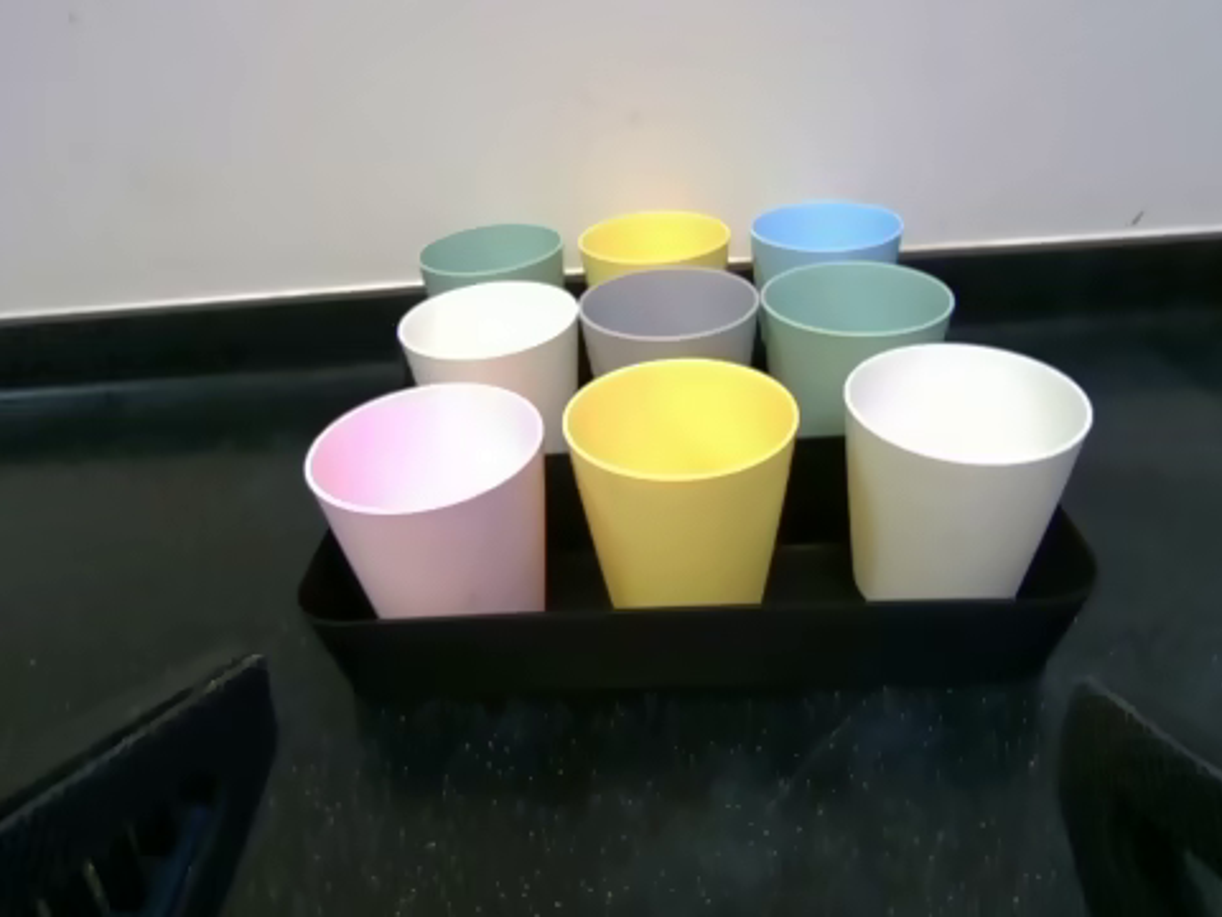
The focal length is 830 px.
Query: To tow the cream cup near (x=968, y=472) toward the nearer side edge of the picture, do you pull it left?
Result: no
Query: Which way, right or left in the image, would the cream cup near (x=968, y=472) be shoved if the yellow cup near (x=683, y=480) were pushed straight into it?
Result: right
